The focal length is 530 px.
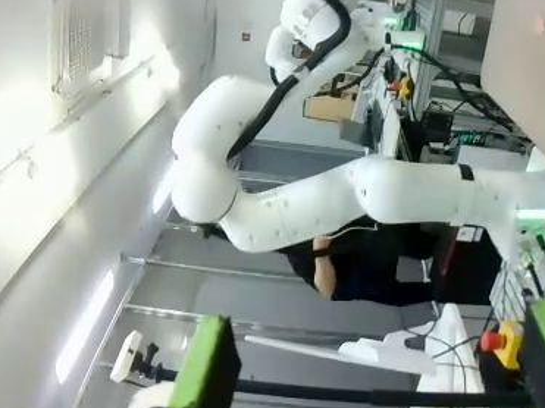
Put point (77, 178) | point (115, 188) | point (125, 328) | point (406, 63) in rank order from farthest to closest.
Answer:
point (115, 188) → point (125, 328) → point (77, 178) → point (406, 63)

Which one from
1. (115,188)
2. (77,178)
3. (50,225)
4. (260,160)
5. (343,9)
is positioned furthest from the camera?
(260,160)

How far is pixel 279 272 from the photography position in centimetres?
415.9

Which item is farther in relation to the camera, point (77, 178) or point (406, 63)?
point (77, 178)

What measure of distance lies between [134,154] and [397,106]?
7.823ft

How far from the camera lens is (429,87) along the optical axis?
88.20 inches

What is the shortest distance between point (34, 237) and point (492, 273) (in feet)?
7.533

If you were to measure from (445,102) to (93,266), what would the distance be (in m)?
2.494

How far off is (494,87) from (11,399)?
261.0cm

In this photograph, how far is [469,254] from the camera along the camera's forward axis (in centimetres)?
223.1

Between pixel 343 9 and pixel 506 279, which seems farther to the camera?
pixel 506 279

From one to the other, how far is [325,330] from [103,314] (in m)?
1.551

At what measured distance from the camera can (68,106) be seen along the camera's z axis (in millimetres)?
2895

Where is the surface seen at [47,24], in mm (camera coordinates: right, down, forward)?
(-1209, -913, 2510)

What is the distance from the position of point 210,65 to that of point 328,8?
5495mm

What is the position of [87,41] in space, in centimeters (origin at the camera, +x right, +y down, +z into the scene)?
(-115.1, -96.0, 299.4)

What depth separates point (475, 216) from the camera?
913mm

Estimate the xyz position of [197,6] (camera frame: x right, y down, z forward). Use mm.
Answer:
(-836, -2065, 5300)

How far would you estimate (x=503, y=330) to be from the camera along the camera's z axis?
0.983m

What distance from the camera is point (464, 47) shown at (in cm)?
233.0

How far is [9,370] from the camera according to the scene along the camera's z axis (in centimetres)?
239.3

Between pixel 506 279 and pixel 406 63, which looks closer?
pixel 506 279

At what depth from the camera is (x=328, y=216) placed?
3.074 ft
